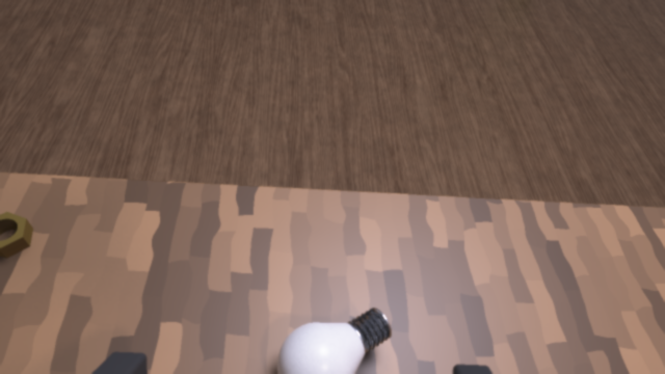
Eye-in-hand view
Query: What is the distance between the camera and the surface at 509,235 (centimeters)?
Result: 23.5 cm.
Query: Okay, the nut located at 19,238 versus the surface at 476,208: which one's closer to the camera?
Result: The nut located at 19,238.
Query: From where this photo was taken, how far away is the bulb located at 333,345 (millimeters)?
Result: 159 mm.
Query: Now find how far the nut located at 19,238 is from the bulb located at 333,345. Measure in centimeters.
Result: 13.8 cm.
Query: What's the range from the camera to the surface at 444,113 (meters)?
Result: 1.723 m.
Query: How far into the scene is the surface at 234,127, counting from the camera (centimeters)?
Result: 152.4 cm.
